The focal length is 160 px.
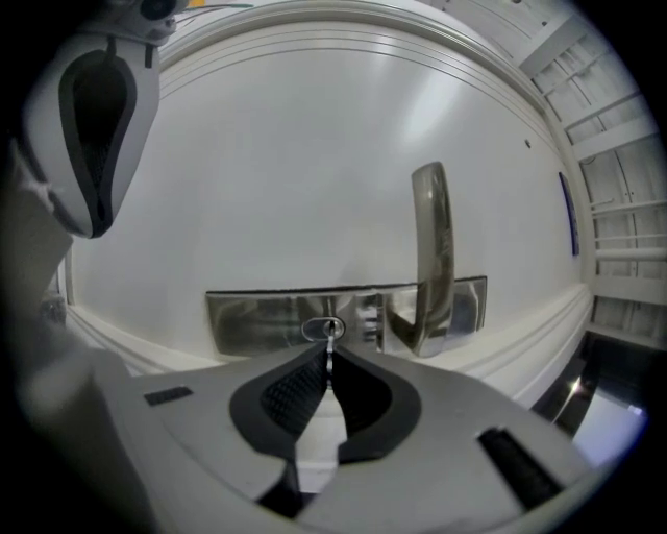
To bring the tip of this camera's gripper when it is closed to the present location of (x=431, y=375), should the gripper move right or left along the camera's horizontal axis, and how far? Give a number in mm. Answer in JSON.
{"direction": "right", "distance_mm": 50}

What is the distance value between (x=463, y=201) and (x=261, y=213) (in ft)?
0.770

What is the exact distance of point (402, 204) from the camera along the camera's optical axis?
152 millimetres

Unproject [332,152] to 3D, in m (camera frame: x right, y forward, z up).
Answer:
(0.000, 0.148, 0.120)

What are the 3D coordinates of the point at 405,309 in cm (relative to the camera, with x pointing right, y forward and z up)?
(6.7, 13.4, -4.1)

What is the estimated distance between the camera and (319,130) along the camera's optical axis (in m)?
0.147

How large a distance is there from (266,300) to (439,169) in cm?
16.9

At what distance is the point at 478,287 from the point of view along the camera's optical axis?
0.497ft

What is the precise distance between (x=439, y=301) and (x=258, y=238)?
159 millimetres

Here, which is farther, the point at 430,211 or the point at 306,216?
the point at 306,216

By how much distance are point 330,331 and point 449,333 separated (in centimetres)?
13.6

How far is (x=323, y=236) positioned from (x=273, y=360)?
0.111m

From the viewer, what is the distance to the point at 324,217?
0.149 m

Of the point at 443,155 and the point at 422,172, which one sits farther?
the point at 443,155

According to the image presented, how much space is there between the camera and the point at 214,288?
14.5 centimetres

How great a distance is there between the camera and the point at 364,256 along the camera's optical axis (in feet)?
0.495

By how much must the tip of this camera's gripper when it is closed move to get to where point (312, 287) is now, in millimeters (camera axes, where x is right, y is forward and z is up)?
(-13, 42, 31)

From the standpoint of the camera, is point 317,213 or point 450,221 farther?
point 317,213

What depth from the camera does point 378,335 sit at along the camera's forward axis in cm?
13.6

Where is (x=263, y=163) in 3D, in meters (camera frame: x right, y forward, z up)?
(-0.076, 0.145, 0.110)

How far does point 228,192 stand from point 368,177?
151 millimetres

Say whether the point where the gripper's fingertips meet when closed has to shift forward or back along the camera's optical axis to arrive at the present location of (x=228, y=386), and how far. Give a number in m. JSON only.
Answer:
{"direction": "back", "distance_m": 0.063}

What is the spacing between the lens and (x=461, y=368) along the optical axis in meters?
0.126

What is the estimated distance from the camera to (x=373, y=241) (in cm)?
15.1

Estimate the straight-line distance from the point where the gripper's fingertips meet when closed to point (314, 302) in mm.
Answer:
38
